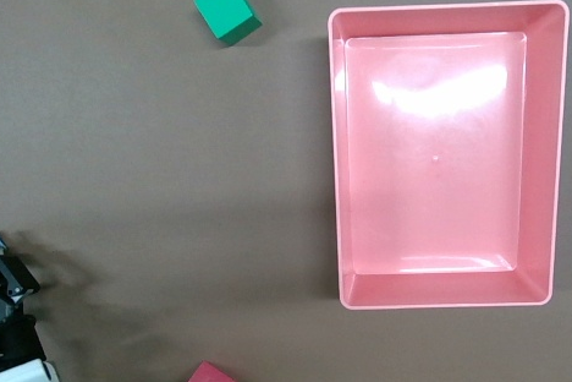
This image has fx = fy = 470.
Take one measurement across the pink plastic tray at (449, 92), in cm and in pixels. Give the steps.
Real size ≈ 32.3 cm
Edges: (448, 5), (455, 305)
Size in pixels = √((455 − 448)² + (305 − 5)²) = 300 px
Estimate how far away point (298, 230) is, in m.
0.625
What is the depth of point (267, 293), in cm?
64.8
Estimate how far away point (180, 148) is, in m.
0.604
